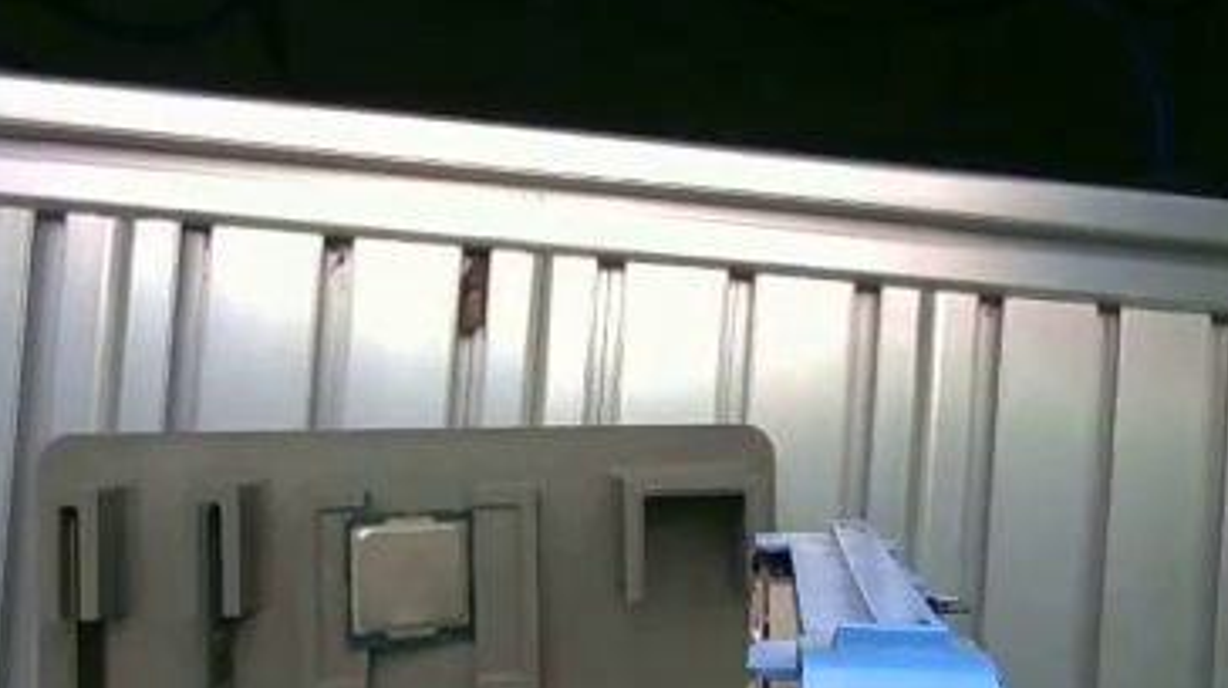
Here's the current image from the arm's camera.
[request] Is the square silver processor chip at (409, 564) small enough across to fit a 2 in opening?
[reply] yes
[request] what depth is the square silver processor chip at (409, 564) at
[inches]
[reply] 14.9 in
